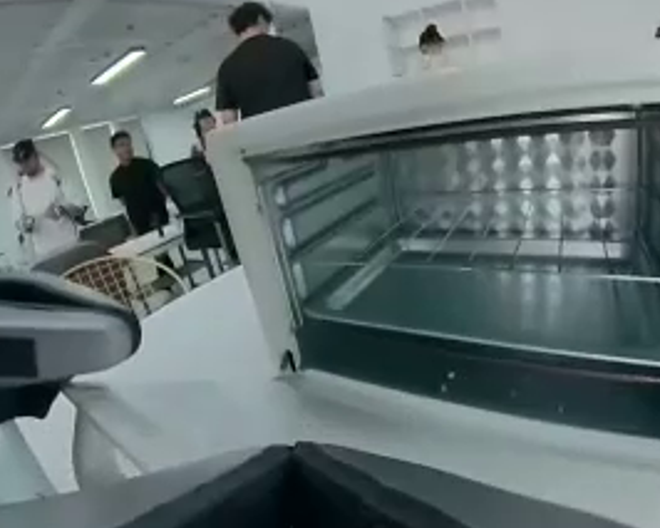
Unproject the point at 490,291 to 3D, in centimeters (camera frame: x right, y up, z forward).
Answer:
(16.8, -2.9, 37.7)

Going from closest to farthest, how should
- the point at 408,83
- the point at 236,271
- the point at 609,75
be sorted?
the point at 609,75, the point at 408,83, the point at 236,271

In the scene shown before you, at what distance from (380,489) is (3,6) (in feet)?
11.575

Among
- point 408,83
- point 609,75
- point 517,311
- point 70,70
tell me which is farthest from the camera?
point 70,70

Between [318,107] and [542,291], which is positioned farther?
[542,291]

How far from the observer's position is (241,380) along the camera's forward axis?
0.416 metres

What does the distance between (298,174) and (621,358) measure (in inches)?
11.92

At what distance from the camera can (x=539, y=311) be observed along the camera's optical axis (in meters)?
0.324

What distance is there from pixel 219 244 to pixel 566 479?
97.01 inches

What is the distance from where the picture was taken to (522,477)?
23.1 cm

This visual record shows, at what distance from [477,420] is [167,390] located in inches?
13.89

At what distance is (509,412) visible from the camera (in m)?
0.272

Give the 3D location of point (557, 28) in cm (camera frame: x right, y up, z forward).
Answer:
(203.0, 204.4, 269.9)

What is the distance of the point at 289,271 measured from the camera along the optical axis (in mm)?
345

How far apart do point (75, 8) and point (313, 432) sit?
3.657 m

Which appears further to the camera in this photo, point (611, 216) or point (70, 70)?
point (70, 70)

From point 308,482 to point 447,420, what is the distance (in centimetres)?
22.6

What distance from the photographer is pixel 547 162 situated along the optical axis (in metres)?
0.380

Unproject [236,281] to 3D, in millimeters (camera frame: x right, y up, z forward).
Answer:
(-190, -36, 741)

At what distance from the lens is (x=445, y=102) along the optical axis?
187mm

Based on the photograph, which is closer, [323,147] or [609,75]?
[609,75]

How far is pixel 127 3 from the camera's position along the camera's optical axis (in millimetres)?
2583

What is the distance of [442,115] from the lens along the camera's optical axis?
0.630ft
